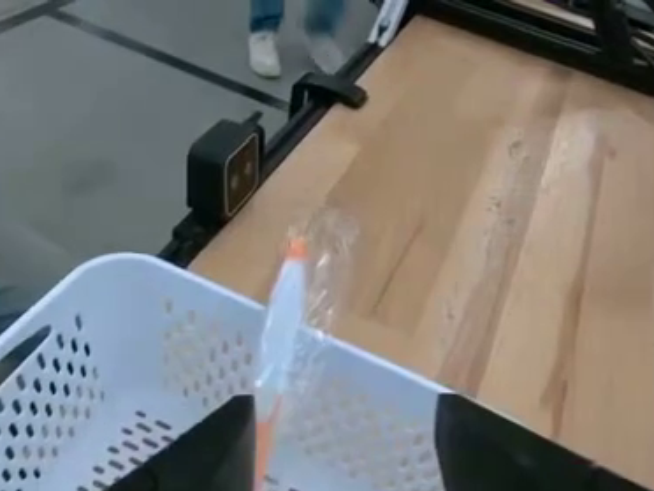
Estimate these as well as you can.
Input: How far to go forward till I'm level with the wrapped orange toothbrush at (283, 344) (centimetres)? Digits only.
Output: 9
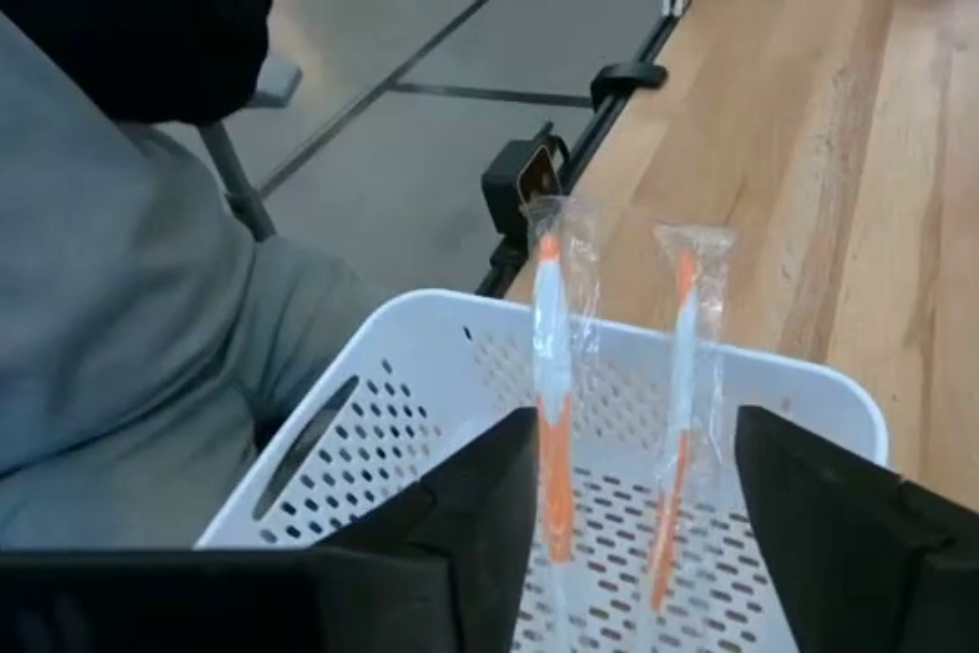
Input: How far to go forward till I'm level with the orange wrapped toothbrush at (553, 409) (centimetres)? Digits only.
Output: 9
